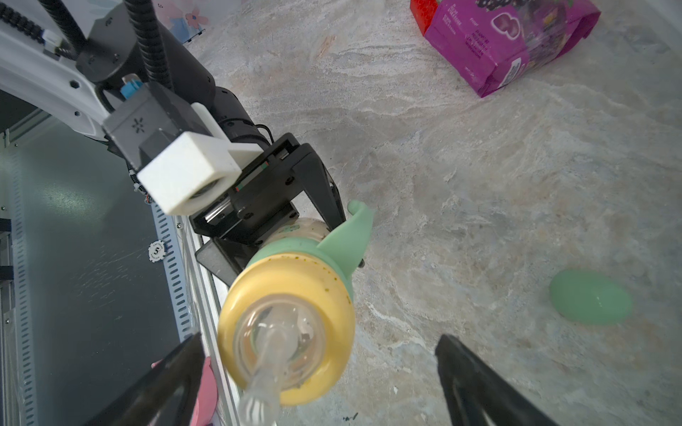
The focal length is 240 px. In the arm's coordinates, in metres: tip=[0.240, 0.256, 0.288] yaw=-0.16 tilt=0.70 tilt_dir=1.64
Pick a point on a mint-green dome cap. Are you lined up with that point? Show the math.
Mint-green dome cap: pixel (590, 296)
Spot straight below the gripper: (327, 349)
Gap right in the picture ≈ 0.256 m
Gap up in the picture ≈ 0.003 m
Picture right, in the arm's axes = (cos(yaw), sin(yaw)) = (cos(-0.16), sin(-0.16)) = (0.987, -0.159)
Picture up, in the arm's axes = (-sin(yaw), cos(yaw)) = (0.159, 0.987)
Move = gap right × picture right + gap up × picture up = 0.256 × (0.987, -0.159) + 0.003 × (0.159, 0.987) = (0.253, -0.038) m
New position = tip + move = (0.240, 0.256) + (0.253, -0.038) = (0.493, 0.218) m
Length of the move = √(0.253² + (-0.038)²) = 0.256 m
Lined up (within 0.02 m)? 0.256 ≥ 0.02, so no
